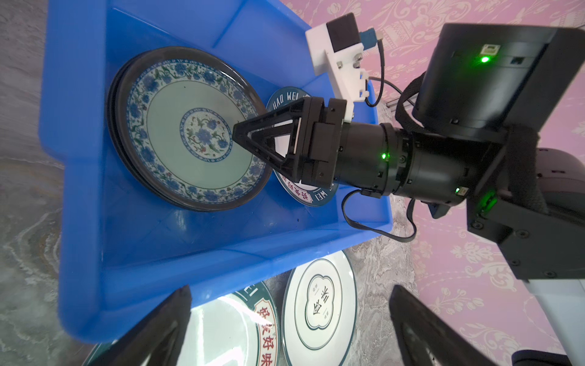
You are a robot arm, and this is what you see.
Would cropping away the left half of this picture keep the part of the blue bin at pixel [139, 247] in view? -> no
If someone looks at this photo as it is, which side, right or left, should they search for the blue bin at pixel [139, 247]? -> left
